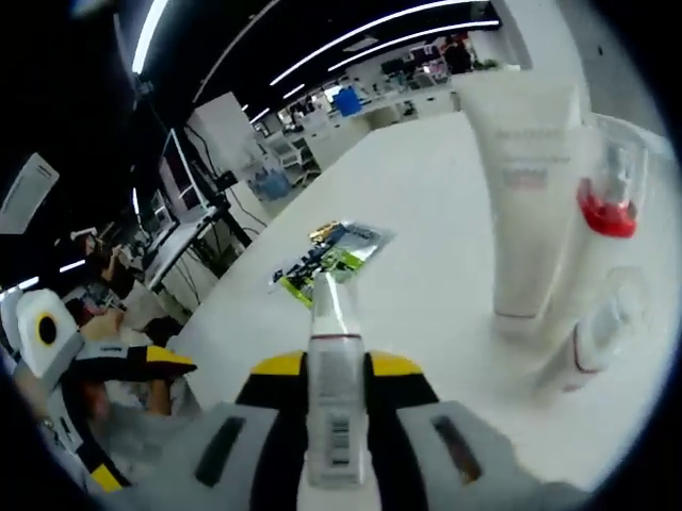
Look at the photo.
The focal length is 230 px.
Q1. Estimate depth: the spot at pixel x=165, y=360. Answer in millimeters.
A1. roughly 131 mm

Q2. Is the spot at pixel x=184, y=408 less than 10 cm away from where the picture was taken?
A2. no

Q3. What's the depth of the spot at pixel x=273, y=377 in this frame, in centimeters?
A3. roughly 7.9 cm

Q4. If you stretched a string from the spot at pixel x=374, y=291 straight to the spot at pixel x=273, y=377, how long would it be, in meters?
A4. roughly 0.189 m

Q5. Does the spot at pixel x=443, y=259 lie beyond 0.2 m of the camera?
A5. yes

